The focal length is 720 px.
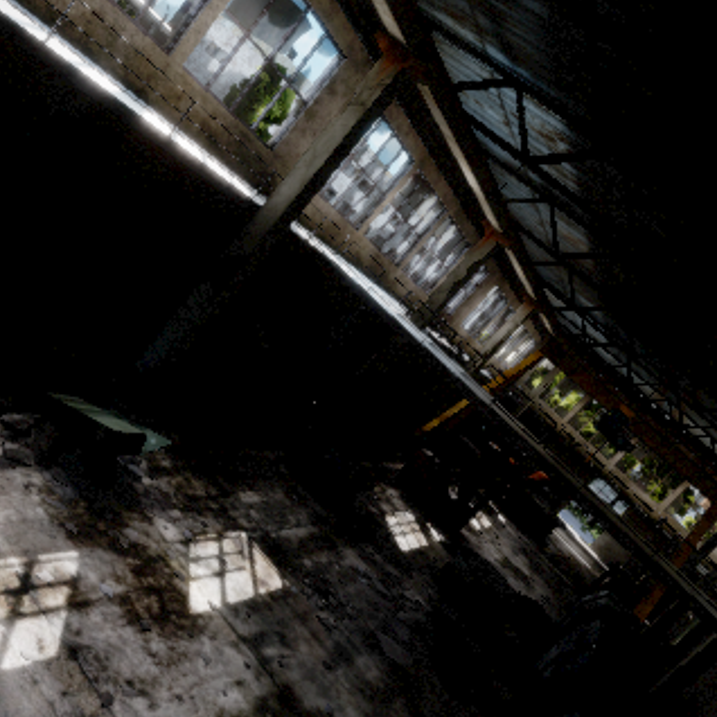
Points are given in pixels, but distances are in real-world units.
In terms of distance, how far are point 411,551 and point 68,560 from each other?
1122cm

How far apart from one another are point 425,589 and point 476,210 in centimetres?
1603

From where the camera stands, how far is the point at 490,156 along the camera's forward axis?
23.6 meters

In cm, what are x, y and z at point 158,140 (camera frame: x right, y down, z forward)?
(-310, -329, 1144)

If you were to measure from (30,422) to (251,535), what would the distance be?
13.7ft

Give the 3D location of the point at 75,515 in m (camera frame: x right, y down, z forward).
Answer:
(-3.55, 1.99, 8.75)

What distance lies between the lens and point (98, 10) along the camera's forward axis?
1205 centimetres

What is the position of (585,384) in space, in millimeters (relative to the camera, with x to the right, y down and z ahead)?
(9308, 1238, 30142)

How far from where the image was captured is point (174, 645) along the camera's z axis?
8015 millimetres

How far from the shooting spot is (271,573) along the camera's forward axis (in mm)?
11282

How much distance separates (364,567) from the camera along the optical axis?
1452 centimetres

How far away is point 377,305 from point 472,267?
22.6 feet

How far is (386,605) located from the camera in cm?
1369

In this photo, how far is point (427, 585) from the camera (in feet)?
54.2

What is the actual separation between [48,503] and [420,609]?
884cm

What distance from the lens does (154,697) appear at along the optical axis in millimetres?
7075

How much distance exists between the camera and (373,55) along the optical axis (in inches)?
690
